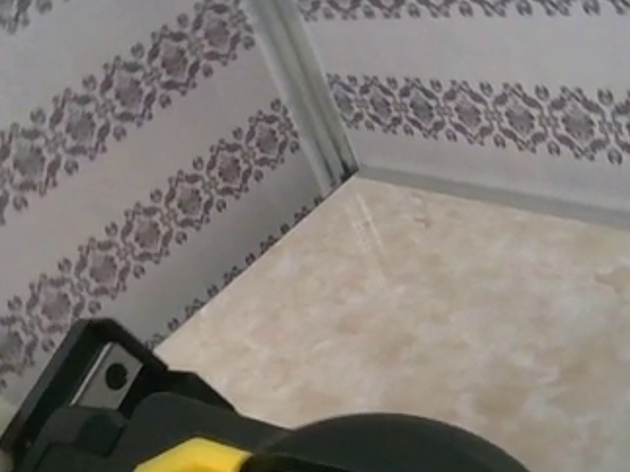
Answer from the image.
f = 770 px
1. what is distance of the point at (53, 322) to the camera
76.2 centimetres
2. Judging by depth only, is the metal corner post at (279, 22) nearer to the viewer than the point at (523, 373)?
No
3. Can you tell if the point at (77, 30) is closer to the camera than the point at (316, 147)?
Yes
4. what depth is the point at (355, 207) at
83.3 centimetres
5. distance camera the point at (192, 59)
80.9 centimetres
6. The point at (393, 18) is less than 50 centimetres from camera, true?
No
